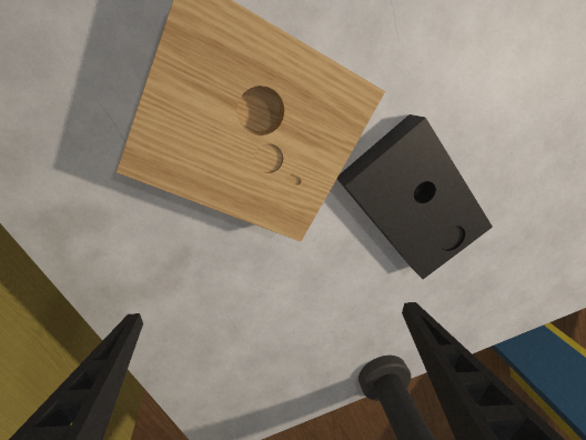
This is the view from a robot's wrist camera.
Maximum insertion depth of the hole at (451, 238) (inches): 0.2
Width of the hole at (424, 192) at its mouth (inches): 1.2
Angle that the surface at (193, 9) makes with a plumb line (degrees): 90
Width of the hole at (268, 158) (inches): 1.2
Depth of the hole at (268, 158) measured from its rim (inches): 0.2
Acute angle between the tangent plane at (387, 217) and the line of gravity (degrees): 90
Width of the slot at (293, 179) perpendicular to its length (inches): 0.3
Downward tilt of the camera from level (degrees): 62
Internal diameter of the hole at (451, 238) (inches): 1.5
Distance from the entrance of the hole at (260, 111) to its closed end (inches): 1.0
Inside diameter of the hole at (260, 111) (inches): 1.7
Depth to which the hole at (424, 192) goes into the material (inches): 1.0
